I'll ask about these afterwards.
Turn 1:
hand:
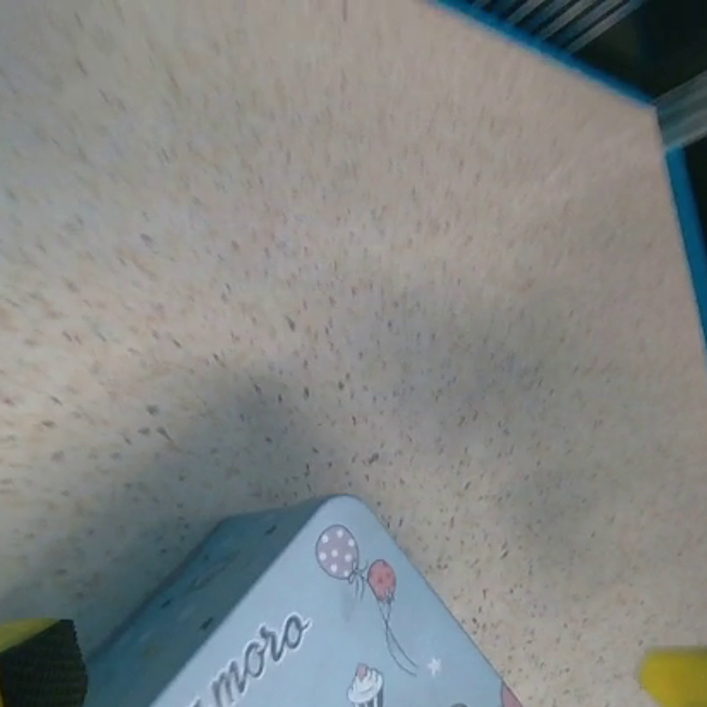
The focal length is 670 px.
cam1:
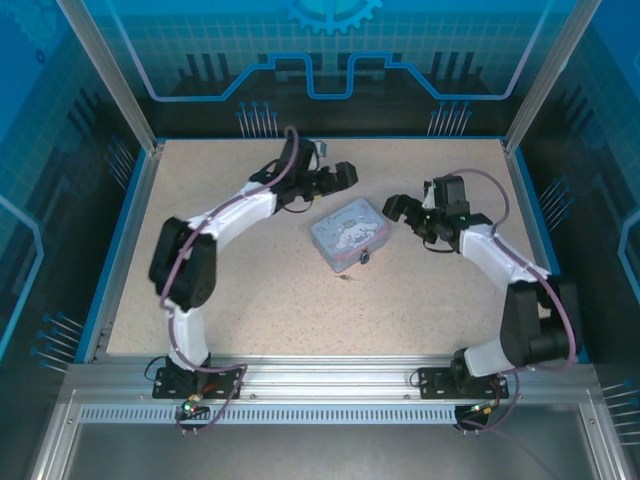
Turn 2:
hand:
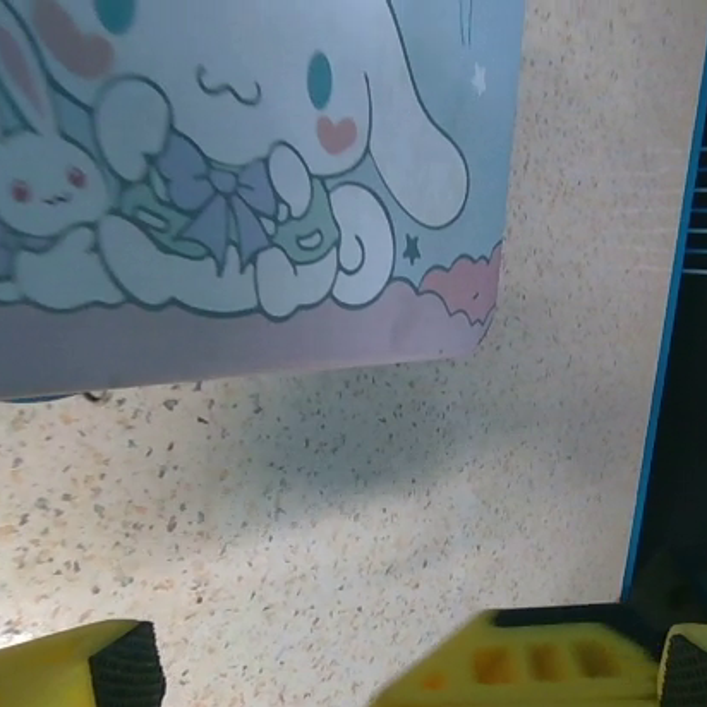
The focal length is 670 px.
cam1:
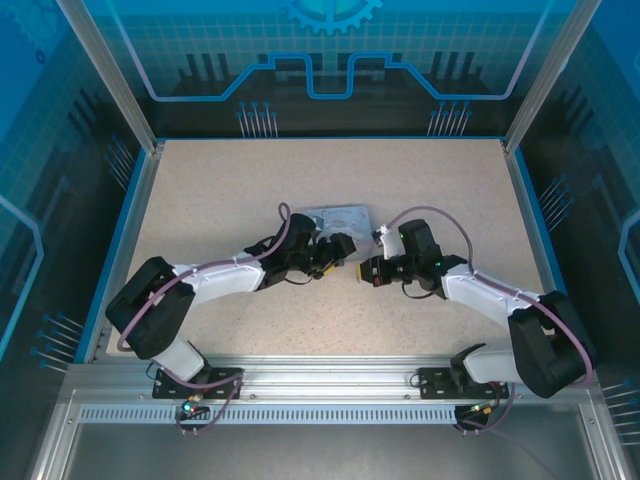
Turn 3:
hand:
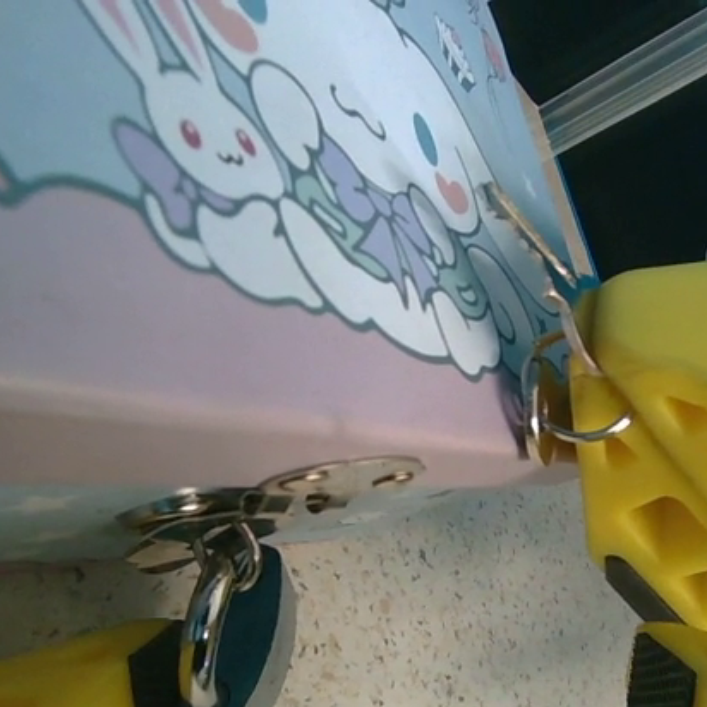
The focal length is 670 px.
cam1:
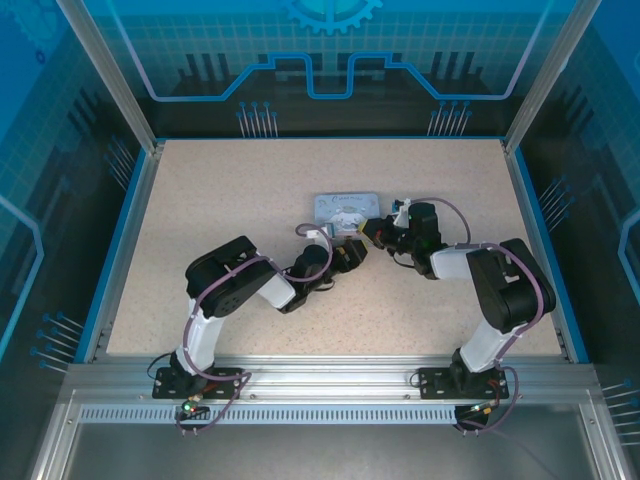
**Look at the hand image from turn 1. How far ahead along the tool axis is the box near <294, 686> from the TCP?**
~0.066 metres

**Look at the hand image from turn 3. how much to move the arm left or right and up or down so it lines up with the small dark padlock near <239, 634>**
Left 0.024 metres / up 0.002 metres

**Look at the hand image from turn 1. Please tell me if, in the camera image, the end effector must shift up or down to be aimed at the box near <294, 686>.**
Down

